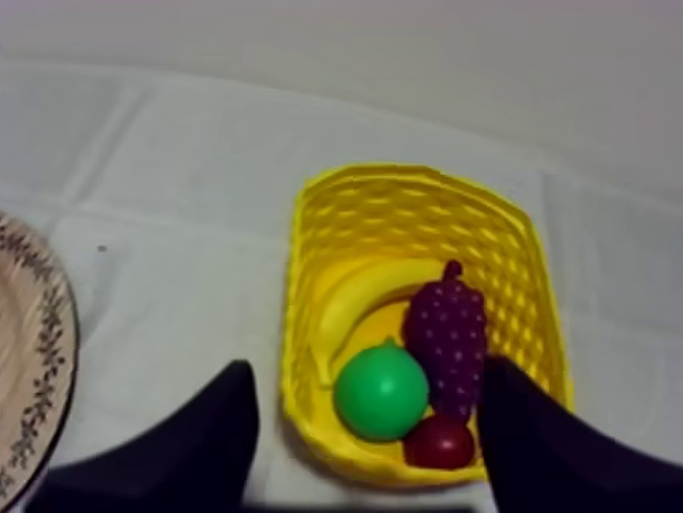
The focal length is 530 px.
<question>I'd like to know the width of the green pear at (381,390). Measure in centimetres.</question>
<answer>6.2 centimetres</answer>
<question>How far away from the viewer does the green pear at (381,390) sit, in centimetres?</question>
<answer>32.3 centimetres</answer>
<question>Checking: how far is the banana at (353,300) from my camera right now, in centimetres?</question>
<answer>38.4 centimetres</answer>
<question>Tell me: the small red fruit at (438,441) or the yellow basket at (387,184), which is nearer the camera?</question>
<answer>the small red fruit</answer>
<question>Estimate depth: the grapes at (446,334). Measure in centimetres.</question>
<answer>36.9 centimetres</answer>
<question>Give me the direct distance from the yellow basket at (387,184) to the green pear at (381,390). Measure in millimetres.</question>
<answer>148 millimetres</answer>
